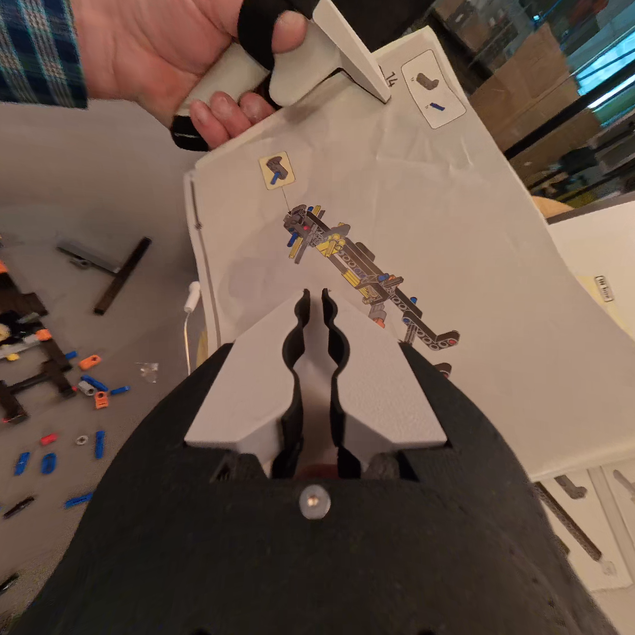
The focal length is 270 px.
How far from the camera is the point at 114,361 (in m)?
0.271

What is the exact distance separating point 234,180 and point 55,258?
222 millimetres

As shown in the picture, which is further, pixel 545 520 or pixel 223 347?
pixel 223 347

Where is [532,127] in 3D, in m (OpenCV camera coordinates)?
(1.916, -1.692, 2.373)

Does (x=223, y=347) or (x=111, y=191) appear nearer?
(x=223, y=347)

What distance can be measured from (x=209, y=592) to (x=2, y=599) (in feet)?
1.024

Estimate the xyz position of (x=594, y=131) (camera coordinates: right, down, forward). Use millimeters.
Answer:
(2694, -1812, 2595)

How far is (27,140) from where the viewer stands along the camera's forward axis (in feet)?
0.933

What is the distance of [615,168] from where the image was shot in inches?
52.09

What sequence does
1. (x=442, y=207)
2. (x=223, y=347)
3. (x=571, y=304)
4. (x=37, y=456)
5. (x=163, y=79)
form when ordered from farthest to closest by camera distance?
(x=37, y=456) > (x=163, y=79) > (x=442, y=207) > (x=571, y=304) > (x=223, y=347)

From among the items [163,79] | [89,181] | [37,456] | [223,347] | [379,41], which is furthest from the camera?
[379,41]

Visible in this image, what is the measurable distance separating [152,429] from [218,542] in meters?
0.033

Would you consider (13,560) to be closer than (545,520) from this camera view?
No

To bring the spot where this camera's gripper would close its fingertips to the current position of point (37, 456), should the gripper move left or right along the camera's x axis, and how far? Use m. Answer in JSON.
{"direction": "left", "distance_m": 0.236}

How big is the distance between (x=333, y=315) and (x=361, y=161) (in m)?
0.116

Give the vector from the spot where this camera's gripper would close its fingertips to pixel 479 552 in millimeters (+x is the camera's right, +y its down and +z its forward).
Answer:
(26, 53, -109)

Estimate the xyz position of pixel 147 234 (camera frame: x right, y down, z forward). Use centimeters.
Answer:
(-20.6, -10.0, 32.3)

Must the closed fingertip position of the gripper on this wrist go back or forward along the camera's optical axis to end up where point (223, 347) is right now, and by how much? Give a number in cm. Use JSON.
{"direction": "back", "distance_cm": 6.1}

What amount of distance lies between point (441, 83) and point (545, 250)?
0.123 meters

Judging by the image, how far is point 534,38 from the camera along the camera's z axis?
219.5cm

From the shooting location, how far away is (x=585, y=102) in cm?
107.0

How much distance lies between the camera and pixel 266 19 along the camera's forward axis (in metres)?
0.158

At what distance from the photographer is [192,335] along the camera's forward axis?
318 millimetres

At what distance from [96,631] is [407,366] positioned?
3.18 inches

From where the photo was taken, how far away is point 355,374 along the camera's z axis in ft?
0.268

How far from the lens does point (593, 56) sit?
371.6 centimetres

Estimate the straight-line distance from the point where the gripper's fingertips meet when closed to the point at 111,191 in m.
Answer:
0.321
